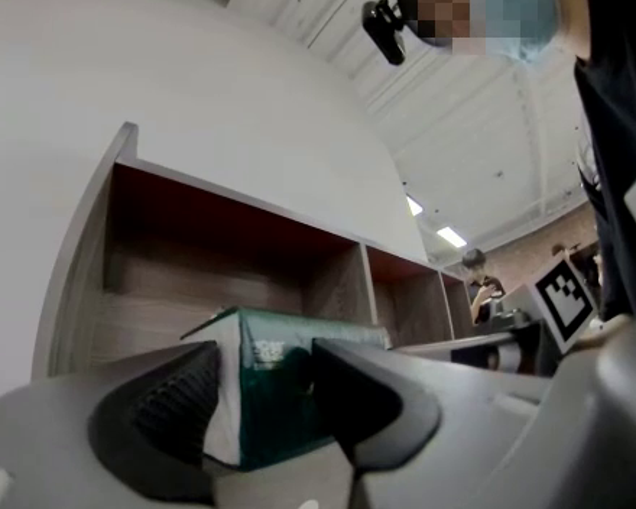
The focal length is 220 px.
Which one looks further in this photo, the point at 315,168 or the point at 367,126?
the point at 367,126

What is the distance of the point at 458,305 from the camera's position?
66.6 centimetres

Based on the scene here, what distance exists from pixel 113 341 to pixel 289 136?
1.943 ft

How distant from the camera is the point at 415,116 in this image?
1811 millimetres

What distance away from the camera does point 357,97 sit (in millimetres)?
1290

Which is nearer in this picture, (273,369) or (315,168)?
(273,369)

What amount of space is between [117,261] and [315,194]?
43.0 centimetres

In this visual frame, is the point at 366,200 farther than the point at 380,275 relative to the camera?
Yes

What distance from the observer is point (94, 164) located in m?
0.193

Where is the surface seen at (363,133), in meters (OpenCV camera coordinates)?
(0.240, -0.571, 0.980)

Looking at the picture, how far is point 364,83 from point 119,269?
6.666 ft

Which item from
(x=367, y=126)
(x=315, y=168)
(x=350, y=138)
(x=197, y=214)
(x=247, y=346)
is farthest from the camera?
(x=367, y=126)

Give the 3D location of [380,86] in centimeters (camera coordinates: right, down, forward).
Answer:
(58.8, -135.5, 153.7)

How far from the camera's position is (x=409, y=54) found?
1287 millimetres

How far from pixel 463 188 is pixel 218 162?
3436 mm

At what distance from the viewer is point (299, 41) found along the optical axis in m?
1.135

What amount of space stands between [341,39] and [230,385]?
1.935 metres

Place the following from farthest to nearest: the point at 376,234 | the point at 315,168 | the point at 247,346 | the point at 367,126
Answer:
the point at 367,126
the point at 376,234
the point at 315,168
the point at 247,346

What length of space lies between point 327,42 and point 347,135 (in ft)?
3.513

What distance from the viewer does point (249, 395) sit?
86 millimetres

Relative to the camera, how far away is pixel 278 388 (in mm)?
91

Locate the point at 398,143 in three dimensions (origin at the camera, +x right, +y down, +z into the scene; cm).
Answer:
(86.6, -110.8, 210.9)

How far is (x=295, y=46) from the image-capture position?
1.044m
